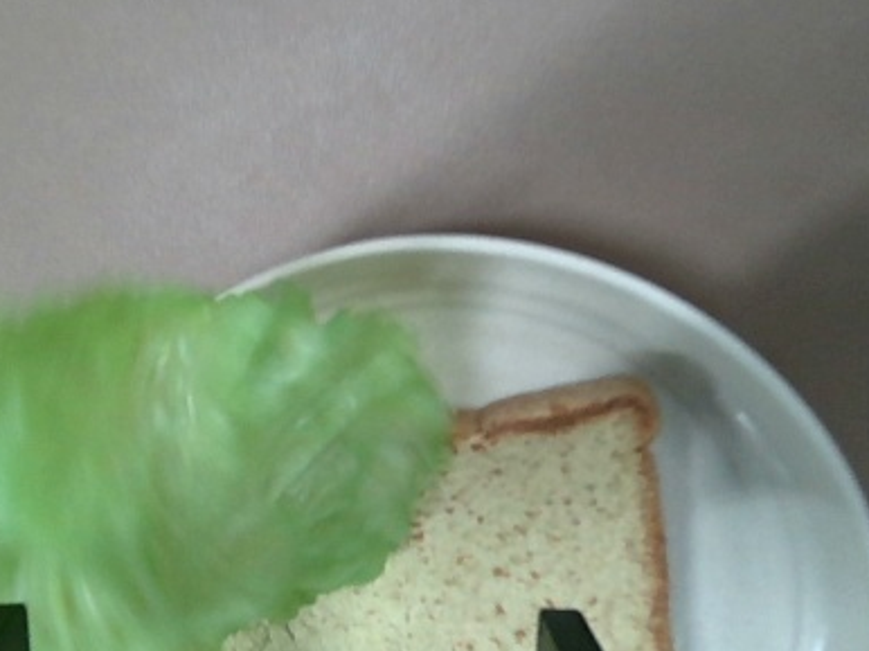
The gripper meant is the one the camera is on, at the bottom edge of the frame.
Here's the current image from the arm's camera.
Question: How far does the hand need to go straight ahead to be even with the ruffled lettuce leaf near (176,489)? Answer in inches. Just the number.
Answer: 0.2

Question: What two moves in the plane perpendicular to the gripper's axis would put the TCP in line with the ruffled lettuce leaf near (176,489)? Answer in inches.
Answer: left by 0.9, up by 1.0

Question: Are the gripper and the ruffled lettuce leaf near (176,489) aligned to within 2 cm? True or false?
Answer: False.

